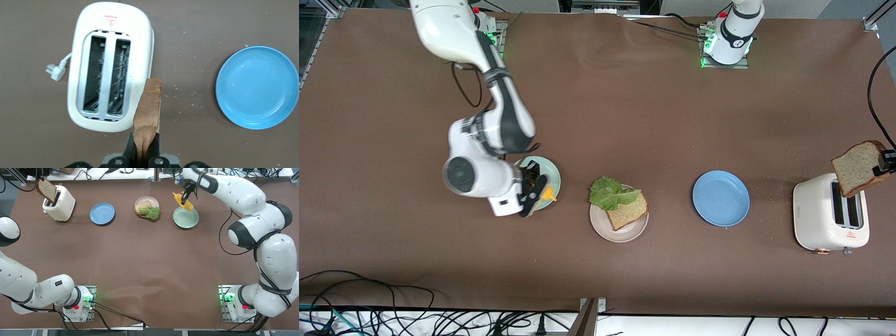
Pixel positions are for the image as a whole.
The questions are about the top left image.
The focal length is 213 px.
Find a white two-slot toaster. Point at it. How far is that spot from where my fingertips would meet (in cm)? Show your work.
Where the fingertips would meet: at (143, 144), depth ~ 16.4 cm
White two-slot toaster: at (112, 75), depth ~ 35.8 cm
Forward = object depth - fingertip depth = 35.8 - 16.4 = 19.4 cm
Right of the fingertips ~ -6.5 cm
Down from the fingertips ~ -4.5 cm
Distance = sqrt(forward**2 + right**2 + down**2) = sqrt(19.4**2 + (-6.5)**2 + (-4.5)**2) = 20.9 cm
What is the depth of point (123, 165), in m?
0.113
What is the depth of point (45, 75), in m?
0.512
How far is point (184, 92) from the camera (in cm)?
52.0
